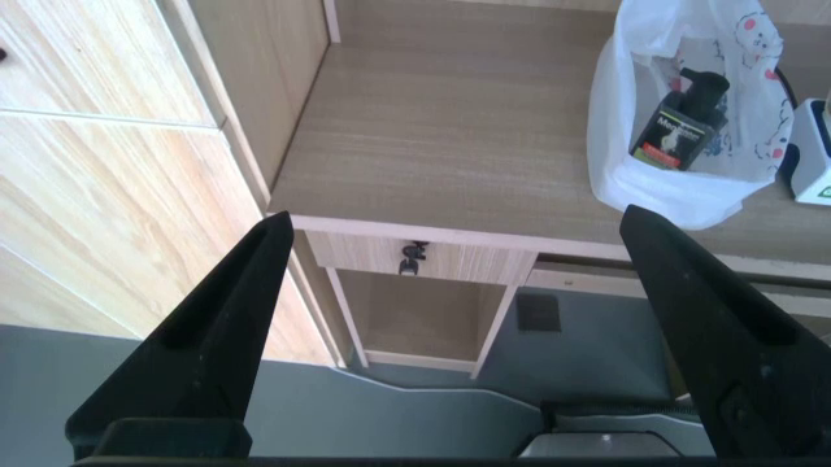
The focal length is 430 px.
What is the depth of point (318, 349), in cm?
88.9
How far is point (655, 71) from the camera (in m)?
0.578
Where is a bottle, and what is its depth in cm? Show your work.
Pixel: (684, 123)
Opposite edges: (659, 104), (711, 138)
Size in pixels = sqrt((711 - 659)**2 + (138 - 104)**2) = 62 px
Actual size ~ 5.9 cm
Depth = focal length * actual size / size in pixels = 430 * 5.9 / 62 = 40.9 cm
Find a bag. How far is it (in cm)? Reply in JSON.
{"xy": [714, 34], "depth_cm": 53.4}
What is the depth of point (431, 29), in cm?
65.7
